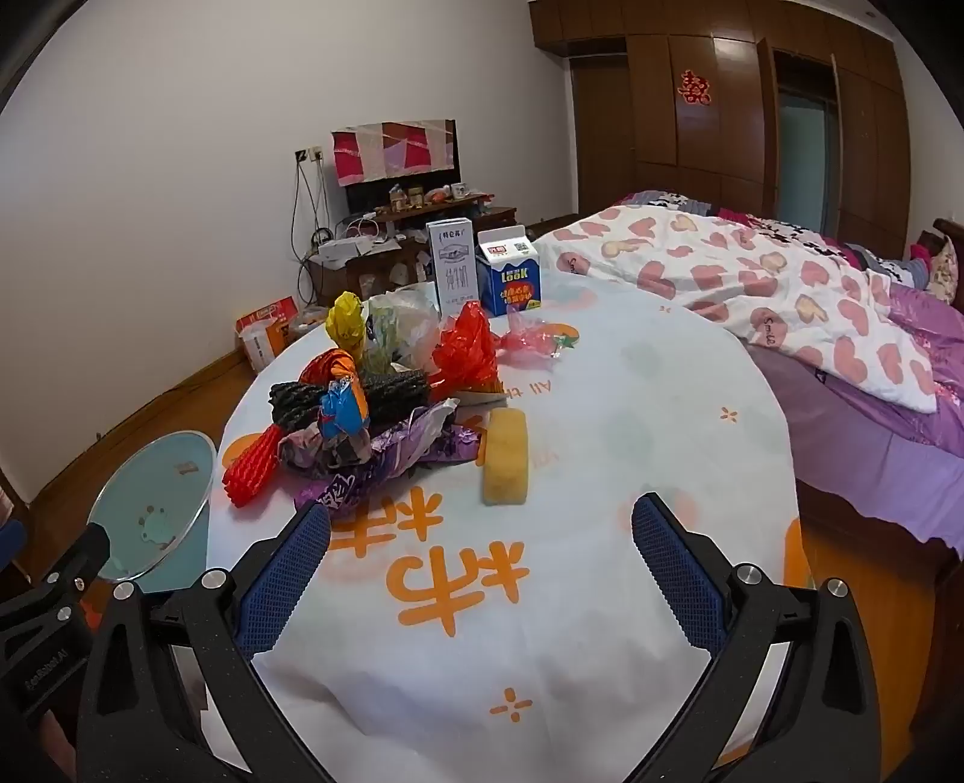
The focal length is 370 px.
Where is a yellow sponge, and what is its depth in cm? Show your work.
Location: (505, 458)
Edge pixels: (485, 455), (527, 457)
Apparent size = sqrt((527 - 485)^2 + (457 - 455)^2) = 42 px
Actual size ≈ 2.8 cm
Depth = focal length * actual size / apparent size = 370 * 2.8 / 42 = 24.7 cm
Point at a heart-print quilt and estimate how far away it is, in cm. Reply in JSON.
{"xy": [753, 283], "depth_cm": 69.6}
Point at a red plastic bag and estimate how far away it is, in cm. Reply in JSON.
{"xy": [467, 352], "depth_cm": 28.8}
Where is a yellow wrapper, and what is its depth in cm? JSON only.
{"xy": [344, 322], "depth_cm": 27.0}
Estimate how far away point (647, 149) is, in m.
2.638
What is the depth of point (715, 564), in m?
0.066
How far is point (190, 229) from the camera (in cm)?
134.5
